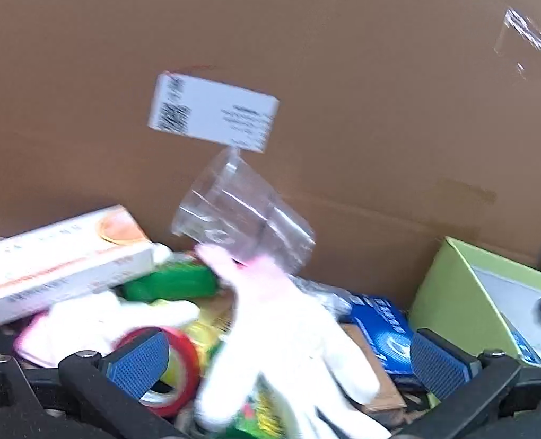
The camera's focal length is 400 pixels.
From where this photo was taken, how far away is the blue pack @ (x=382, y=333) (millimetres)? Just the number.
287
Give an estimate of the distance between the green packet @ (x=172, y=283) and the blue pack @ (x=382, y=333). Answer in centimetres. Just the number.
16.4
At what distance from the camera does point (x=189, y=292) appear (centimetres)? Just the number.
23.8
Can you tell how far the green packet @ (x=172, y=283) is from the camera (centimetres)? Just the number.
23.4
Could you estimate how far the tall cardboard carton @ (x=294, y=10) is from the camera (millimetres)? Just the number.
225
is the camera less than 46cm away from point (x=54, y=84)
yes
